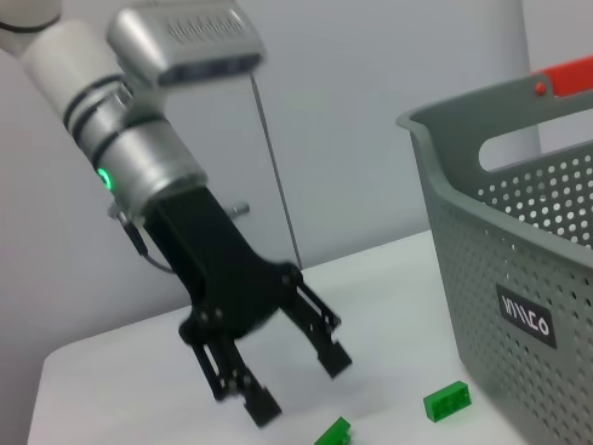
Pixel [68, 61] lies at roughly 50.3 cm from the camera.
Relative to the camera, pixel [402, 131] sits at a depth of 84.8 cm.
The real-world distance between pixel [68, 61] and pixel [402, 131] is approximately 44.1 cm.
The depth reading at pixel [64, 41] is 50.8 cm.
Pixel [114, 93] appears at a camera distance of 49.7 cm.
